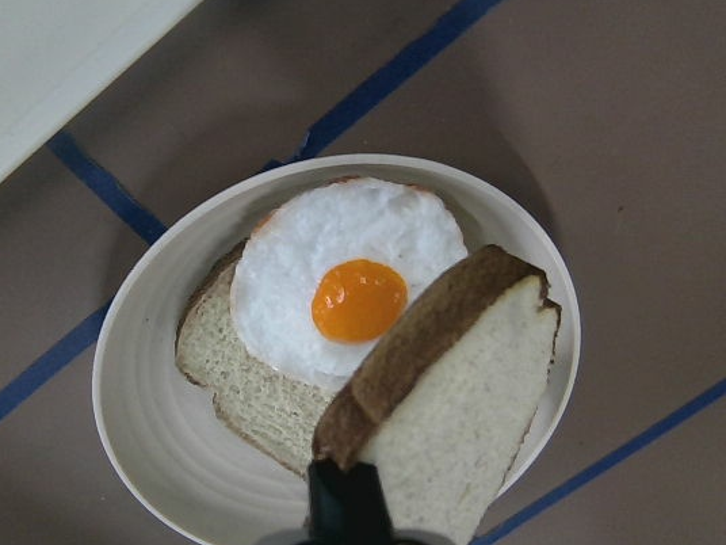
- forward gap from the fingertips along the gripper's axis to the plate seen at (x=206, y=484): 0.121 meters.
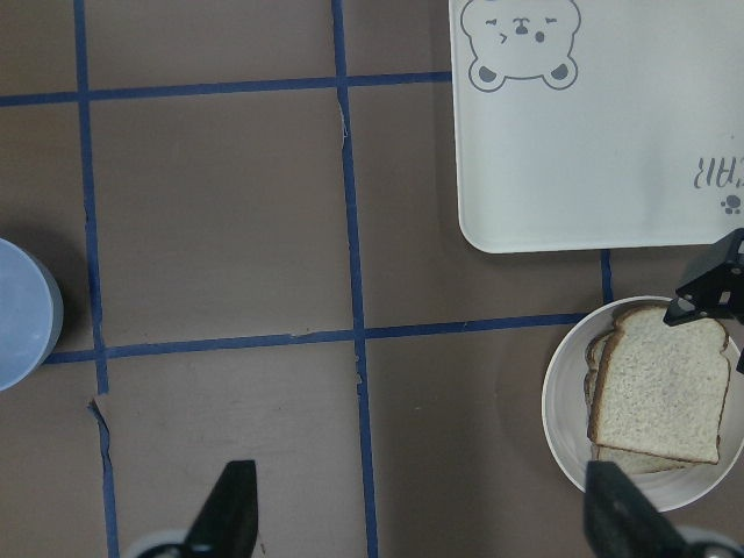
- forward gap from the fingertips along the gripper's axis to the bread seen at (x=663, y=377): 0.323 meters.
